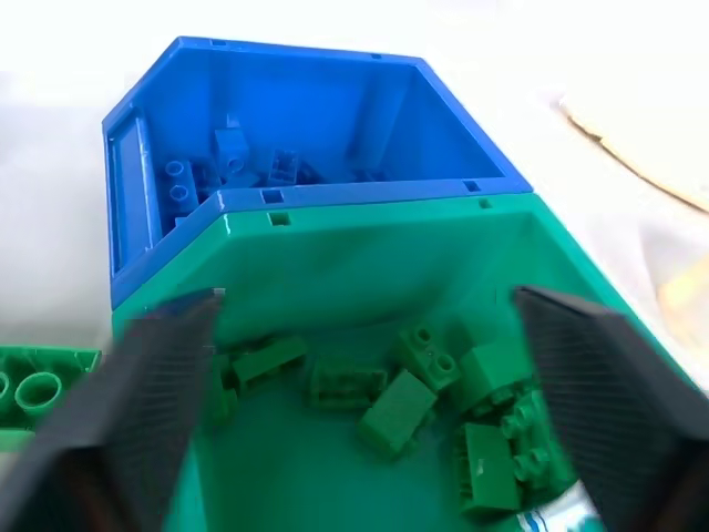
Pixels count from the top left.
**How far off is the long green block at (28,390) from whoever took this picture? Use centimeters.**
The long green block at (28,390) is at a depth of 14.4 cm.

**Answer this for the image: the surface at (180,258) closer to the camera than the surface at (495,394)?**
yes

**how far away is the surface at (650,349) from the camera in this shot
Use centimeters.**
The distance between the lens and the surface at (650,349) is 6.7 cm.

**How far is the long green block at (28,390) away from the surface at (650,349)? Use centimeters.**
The long green block at (28,390) and the surface at (650,349) are 17.4 cm apart.

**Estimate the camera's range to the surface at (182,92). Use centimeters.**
Looking through the camera, the surface at (182,92) is about 21.1 cm away.

